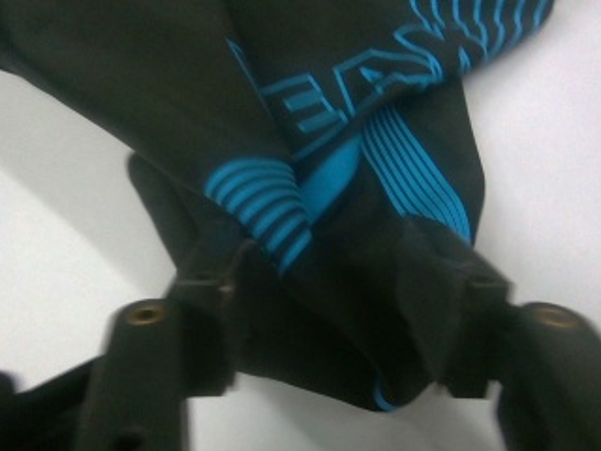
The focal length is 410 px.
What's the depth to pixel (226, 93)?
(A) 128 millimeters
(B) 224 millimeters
A
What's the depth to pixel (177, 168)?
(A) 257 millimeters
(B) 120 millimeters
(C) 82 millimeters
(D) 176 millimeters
B
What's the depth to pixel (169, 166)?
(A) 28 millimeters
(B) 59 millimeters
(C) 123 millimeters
C
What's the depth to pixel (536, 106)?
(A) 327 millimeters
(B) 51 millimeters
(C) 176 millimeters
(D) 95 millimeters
C
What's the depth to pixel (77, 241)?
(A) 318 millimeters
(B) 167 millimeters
B
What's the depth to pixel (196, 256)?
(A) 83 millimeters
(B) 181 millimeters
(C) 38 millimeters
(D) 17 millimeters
A
